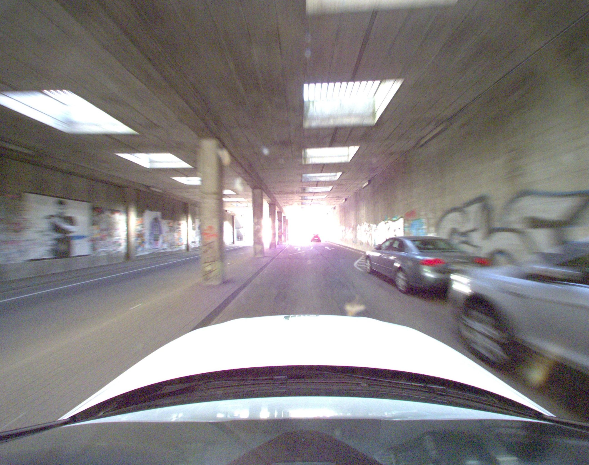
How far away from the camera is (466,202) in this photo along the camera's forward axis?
6311mm

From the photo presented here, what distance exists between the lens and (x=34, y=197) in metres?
8.92

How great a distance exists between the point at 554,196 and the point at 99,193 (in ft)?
56.7

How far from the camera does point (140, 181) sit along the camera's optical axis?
45.0ft

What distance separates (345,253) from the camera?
52.5ft

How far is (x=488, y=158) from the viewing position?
5583mm

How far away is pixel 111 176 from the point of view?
40.3 feet

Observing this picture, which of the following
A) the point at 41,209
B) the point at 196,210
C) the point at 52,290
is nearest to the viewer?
the point at 52,290

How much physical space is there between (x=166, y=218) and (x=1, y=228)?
387 inches

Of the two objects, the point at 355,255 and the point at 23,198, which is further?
the point at 355,255

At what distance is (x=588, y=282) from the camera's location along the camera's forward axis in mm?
1744

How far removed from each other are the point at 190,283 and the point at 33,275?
25.9 feet

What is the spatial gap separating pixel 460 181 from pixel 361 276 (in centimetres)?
412

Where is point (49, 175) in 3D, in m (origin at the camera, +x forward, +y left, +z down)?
(9.46, 10.70, -2.36)

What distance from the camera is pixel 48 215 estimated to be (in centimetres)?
943

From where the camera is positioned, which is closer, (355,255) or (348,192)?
(355,255)

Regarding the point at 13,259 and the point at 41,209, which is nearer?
the point at 13,259

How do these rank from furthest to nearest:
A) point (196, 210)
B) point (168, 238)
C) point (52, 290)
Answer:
point (196, 210) → point (168, 238) → point (52, 290)

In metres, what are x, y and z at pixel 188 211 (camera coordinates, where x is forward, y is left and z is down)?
(20.63, 10.35, -1.79)

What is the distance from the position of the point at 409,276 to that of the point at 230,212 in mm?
30669

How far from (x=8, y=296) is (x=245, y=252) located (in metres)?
12.8

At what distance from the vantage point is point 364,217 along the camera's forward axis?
651 inches

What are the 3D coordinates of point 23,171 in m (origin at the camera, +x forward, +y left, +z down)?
(8.58, 10.72, -2.28)
